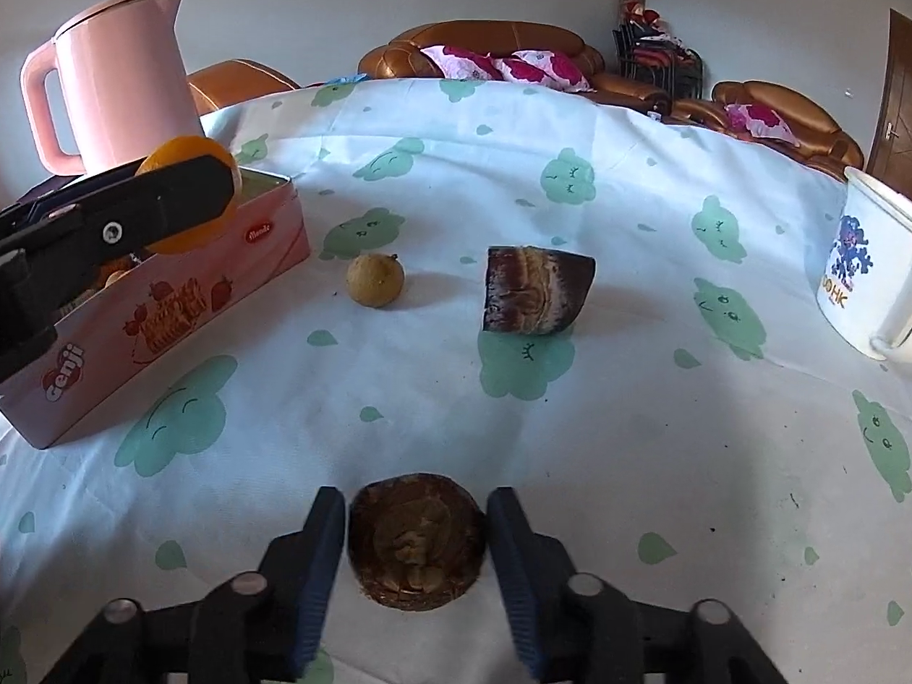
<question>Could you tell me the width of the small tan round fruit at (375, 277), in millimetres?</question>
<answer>Just about 28 millimetres.</answer>
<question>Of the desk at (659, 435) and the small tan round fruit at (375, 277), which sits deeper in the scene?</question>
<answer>It would be the small tan round fruit.</answer>
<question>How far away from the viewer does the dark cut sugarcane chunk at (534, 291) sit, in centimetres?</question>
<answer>The dark cut sugarcane chunk at (534, 291) sits about 16.5 centimetres away.</answer>
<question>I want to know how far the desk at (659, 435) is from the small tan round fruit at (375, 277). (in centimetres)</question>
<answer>That's roughly 13.9 centimetres.</answer>
